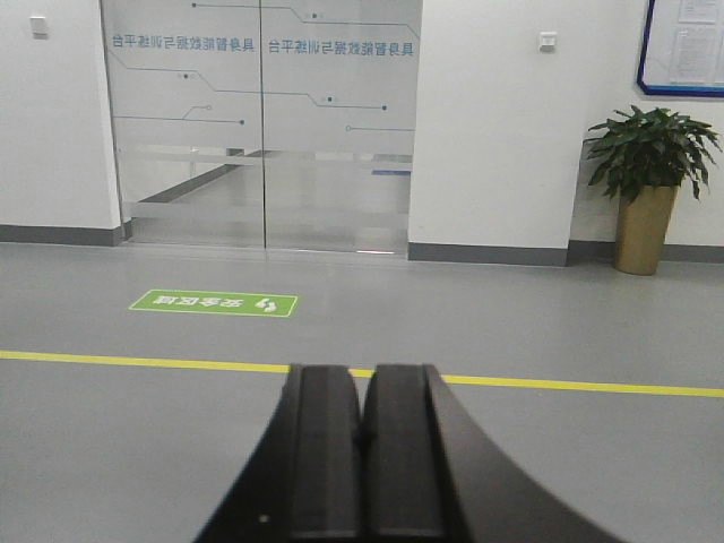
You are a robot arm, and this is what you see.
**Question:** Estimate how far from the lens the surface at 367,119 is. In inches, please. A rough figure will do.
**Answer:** About 130 inches

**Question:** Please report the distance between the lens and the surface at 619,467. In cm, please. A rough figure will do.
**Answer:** About 158 centimeters

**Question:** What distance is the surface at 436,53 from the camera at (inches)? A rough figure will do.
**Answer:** About 123 inches

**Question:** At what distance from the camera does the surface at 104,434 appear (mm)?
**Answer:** About 1655 millimeters

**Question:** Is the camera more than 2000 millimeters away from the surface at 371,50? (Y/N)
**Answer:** Y

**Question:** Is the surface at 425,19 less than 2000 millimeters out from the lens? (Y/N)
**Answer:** N

